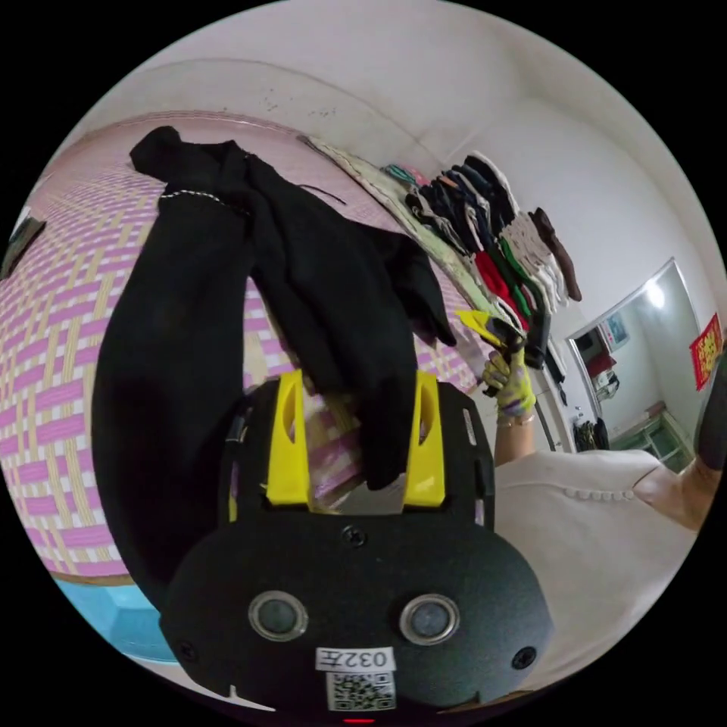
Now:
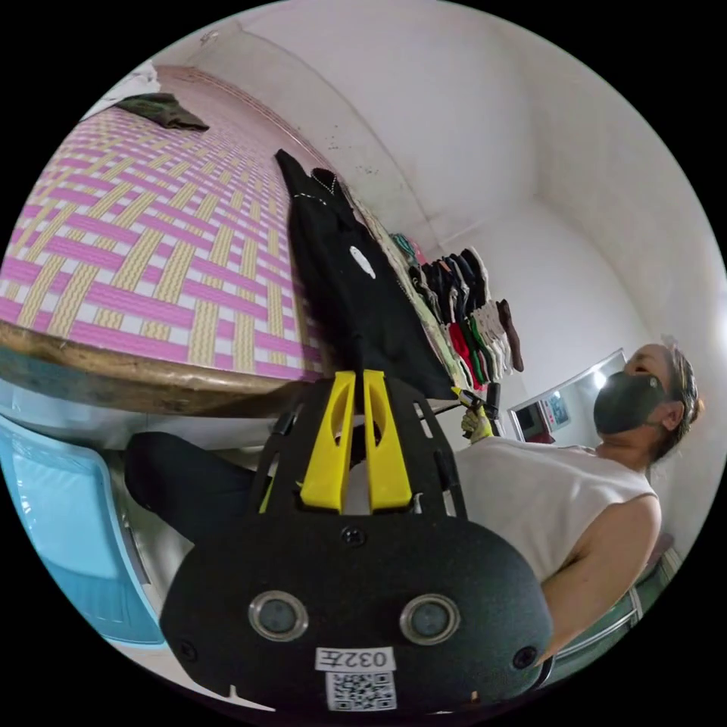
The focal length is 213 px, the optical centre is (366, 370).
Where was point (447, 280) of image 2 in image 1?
[456, 198]
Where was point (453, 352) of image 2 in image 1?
[488, 293]
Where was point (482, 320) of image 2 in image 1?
[517, 241]
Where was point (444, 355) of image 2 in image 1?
[476, 300]
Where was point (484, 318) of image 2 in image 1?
[518, 237]
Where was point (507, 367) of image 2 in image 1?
[562, 298]
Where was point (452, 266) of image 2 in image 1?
[458, 179]
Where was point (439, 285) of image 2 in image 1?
[448, 207]
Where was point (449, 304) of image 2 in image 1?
[469, 226]
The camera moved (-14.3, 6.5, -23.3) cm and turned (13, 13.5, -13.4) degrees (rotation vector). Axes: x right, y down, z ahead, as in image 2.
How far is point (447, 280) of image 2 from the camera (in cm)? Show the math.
Same point in image 1: (456, 198)
Lens distortion: too large to triangulate
Depth ≈ 122.0 cm
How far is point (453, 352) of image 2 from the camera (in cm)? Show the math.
Same point in image 1: (488, 293)
Lens distortion: too large to triangulate
Depth ≈ 106.7 cm
